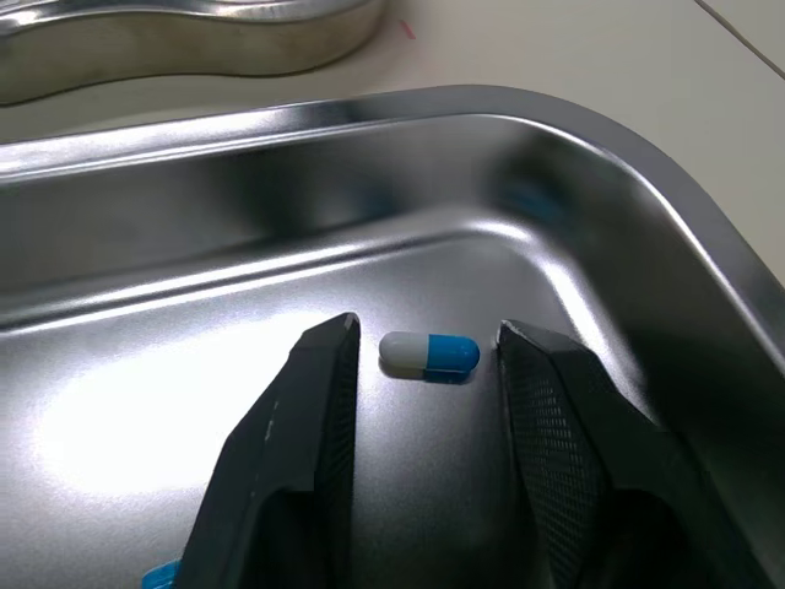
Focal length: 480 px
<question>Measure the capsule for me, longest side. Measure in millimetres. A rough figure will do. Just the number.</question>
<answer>21</answer>
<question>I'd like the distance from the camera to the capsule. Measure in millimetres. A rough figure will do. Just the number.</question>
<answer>101</answer>
